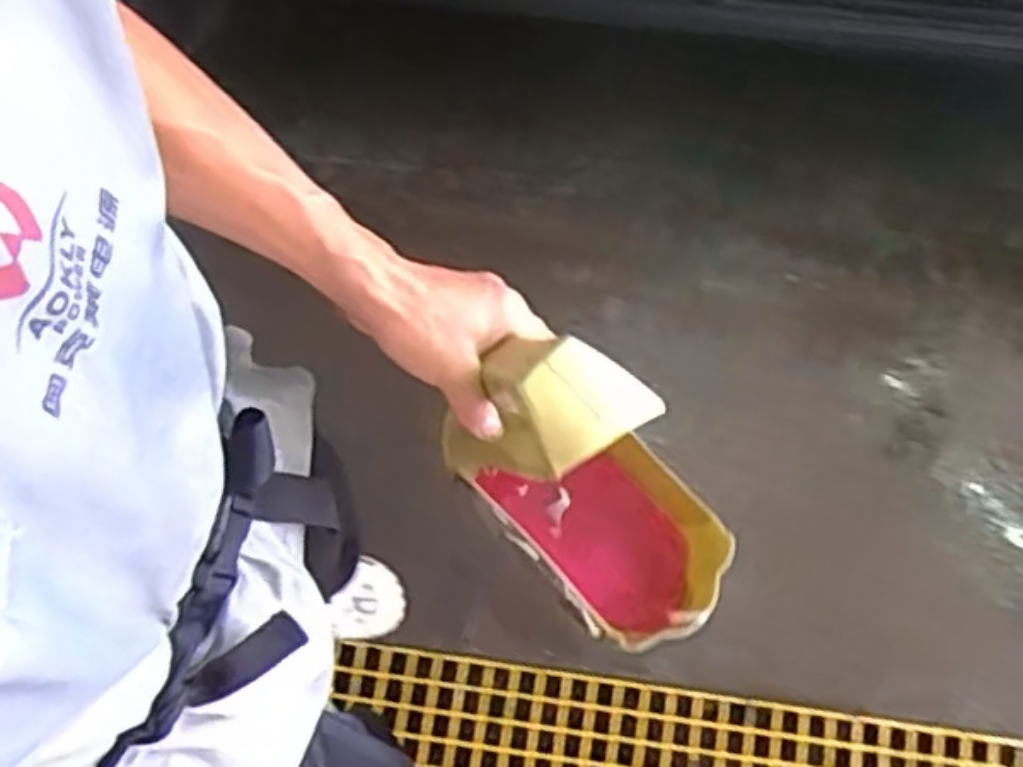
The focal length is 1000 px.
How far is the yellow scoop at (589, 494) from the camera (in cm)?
64.7
